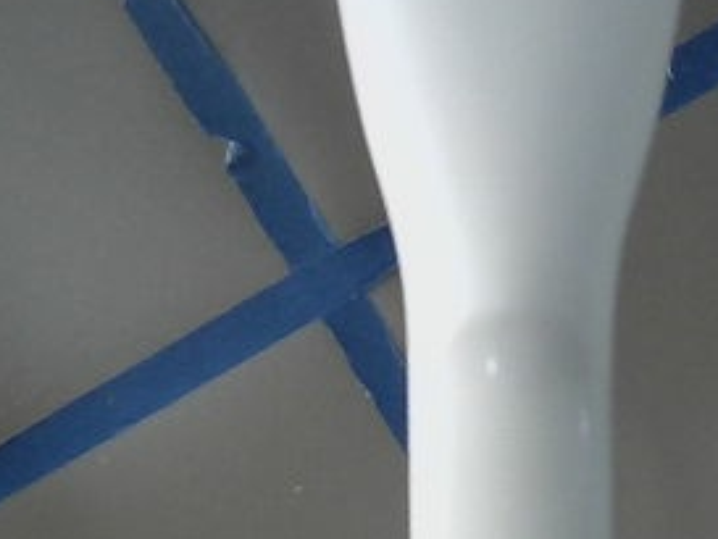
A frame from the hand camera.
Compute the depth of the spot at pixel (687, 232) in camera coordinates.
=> 222 mm
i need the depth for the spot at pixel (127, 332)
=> 224 mm
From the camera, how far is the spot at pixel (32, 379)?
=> 226 mm
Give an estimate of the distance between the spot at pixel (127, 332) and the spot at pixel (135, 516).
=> 37 mm
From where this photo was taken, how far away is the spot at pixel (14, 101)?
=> 212 mm
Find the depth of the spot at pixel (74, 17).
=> 208 mm
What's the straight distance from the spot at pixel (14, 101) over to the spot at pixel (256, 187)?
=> 43 mm
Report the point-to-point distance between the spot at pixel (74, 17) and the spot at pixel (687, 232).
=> 114 mm
